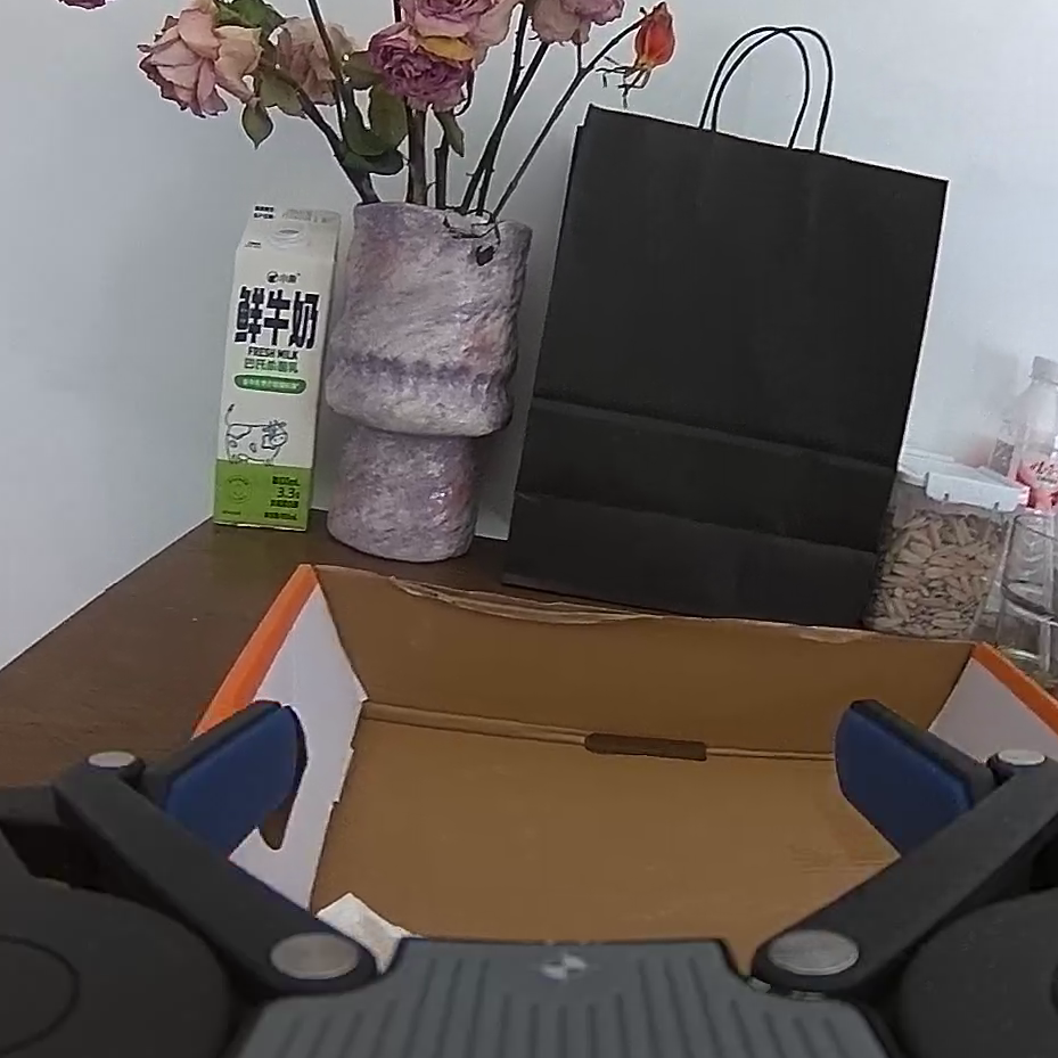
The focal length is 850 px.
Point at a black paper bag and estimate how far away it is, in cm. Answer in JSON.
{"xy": [741, 293], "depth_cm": 54.3}
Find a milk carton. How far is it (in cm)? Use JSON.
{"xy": [279, 278], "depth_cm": 55.8}
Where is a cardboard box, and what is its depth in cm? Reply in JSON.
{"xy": [526, 771], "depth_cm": 35.8}
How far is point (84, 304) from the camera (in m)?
0.661
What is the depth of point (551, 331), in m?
0.548
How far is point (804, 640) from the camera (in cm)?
38.4
